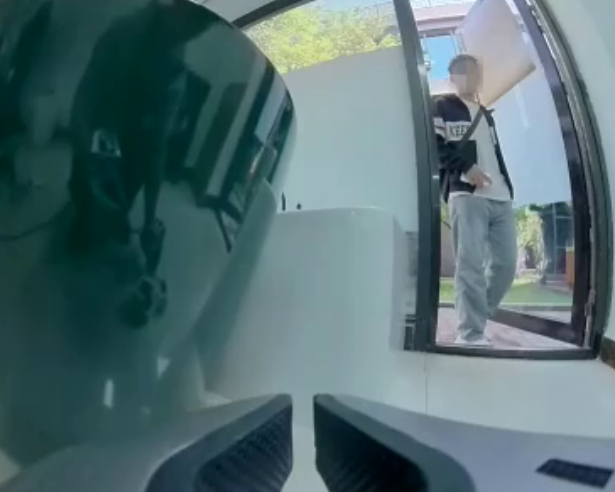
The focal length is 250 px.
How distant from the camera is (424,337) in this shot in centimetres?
153.7

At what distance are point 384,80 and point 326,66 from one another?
553 mm

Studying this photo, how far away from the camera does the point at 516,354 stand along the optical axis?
1204 millimetres

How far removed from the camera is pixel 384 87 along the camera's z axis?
180.5 cm

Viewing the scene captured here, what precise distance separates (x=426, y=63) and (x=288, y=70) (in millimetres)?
1238

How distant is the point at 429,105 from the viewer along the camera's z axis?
1678 mm

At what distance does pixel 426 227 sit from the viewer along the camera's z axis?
161.7 cm

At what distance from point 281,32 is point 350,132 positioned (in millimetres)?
1561

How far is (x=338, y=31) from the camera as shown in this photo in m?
2.013

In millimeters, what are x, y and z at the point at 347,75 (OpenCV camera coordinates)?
(329, -1442, 1942)

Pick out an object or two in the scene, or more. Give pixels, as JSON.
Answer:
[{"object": "person", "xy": [473, 227]}]

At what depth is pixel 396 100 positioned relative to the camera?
176.0 centimetres

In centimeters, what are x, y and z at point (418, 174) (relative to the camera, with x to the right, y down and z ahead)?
(76.0, -49.8, 166.4)

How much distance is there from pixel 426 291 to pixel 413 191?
0.685 meters

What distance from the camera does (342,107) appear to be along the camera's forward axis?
1940 mm
